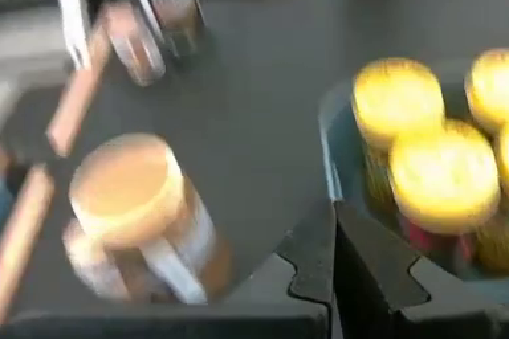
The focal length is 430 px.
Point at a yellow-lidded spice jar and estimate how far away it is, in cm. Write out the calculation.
Pixel: (396, 97)
Opposite edges: (363, 138), (441, 125)
Span in the image = √((441 - 363)² + (138 - 125)²) = 79 px
Physical span ≈ 4.3 cm
Distance from the camera = focal length · physical span / span in the image = 430 · 4.3 / 79 = 23.4 cm
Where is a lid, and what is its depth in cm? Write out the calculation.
Pixel: (444, 178)
Opposite edges: (429, 132), (462, 231)
Span in the image = √((462 - 429)² + (231 - 132)²) = 104 px
Physical span ≈ 5.1 cm
Distance from the camera = focal length · physical span / span in the image = 430 · 5.1 / 104 = 21.1 cm
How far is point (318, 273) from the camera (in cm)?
6.7
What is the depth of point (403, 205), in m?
0.214
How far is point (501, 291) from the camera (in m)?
0.243
